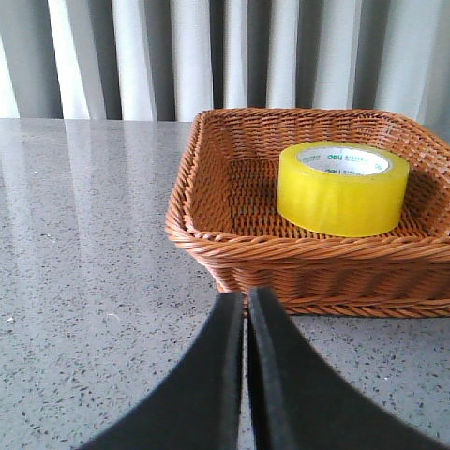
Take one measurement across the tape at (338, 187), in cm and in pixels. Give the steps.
Actual size ~ 10.4 cm
Opposite edges: (277, 184), (403, 194)
Size in pixels = sqrt((403 - 277)**2 + (194 - 184)**2) = 126 px
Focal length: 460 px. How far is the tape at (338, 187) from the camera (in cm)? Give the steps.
Depth = focal length * actual size / size in pixels = 460 * 10.4 / 126 = 38.0 cm
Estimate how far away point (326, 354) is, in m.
0.263
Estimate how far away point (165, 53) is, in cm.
75.3
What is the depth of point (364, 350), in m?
0.268
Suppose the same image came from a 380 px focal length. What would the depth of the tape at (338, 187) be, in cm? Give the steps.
Depth = focal length * actual size / size in pixels = 380 * 10.4 / 126 = 31.4 cm
